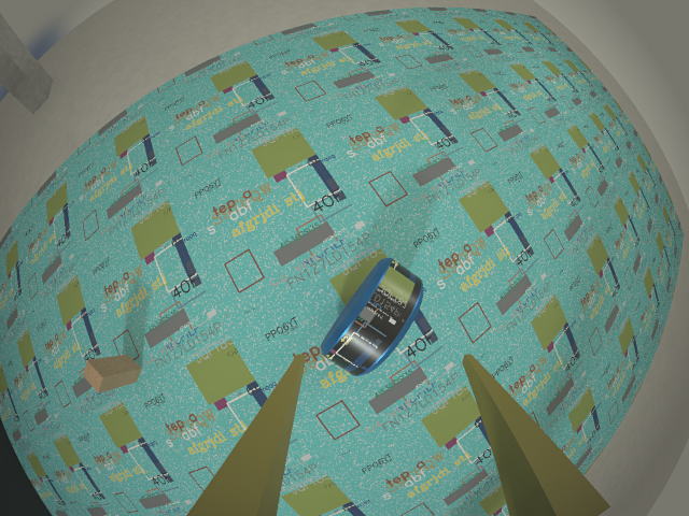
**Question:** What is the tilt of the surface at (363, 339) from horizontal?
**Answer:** ~24 deg

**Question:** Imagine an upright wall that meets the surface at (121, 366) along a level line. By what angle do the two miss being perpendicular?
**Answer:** ~90 deg

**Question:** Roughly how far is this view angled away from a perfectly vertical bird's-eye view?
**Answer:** ~13 deg

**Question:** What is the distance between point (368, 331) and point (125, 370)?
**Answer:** ~225 mm

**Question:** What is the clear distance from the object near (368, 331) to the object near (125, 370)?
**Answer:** ~186 mm

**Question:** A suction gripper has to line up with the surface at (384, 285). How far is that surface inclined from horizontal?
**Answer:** ~22 deg

